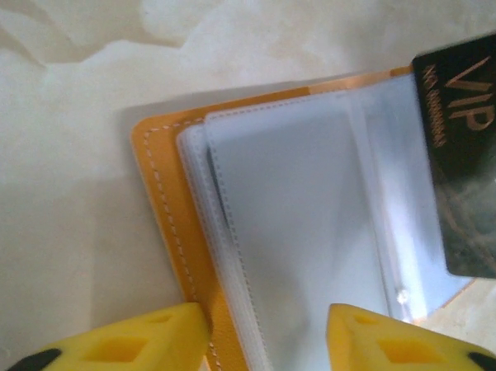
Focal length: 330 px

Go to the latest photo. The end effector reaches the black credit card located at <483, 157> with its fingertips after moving 0.070 meters to the right, 0.040 meters up and 0.028 meters forward.
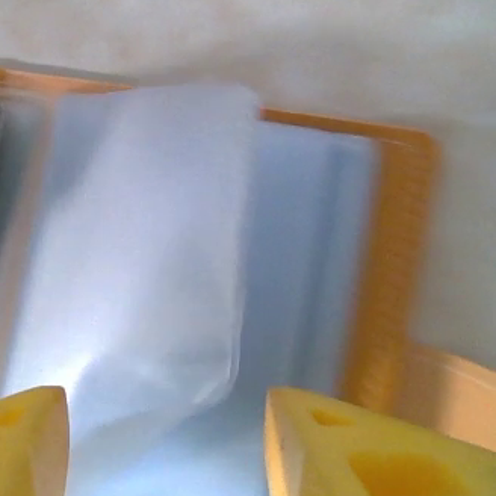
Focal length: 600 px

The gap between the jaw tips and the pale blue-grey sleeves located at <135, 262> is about 0.037 meters.
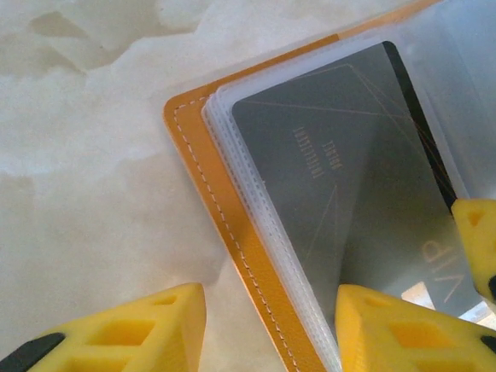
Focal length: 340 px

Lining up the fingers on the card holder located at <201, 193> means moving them 0.019 meters to the left and 0.027 meters up.
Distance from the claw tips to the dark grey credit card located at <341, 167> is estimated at 0.042 meters.
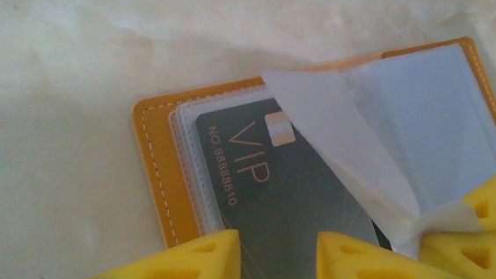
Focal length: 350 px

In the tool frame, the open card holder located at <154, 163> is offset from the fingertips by 0.038 meters to the left, 0.014 meters up and 0.020 meters forward.
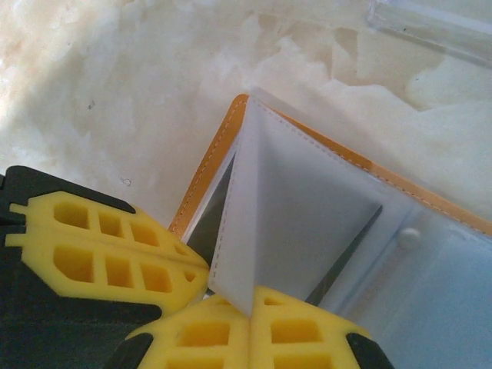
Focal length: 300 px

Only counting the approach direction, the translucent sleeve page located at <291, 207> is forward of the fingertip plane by 0.019 meters.
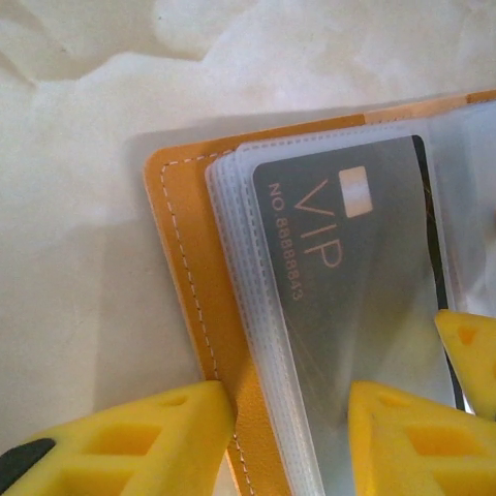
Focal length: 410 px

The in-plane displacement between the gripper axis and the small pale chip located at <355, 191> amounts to 0.017 meters to the right and 0.043 meters up.
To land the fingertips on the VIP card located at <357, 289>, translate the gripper 0.018 meters to the right, 0.022 meters up and 0.013 meters forward.
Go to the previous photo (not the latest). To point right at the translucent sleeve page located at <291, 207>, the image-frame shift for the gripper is up.
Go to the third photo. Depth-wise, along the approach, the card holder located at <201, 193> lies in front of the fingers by 0.013 meters.
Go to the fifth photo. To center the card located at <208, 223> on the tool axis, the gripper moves 0.016 meters to the left and 0.003 meters up.
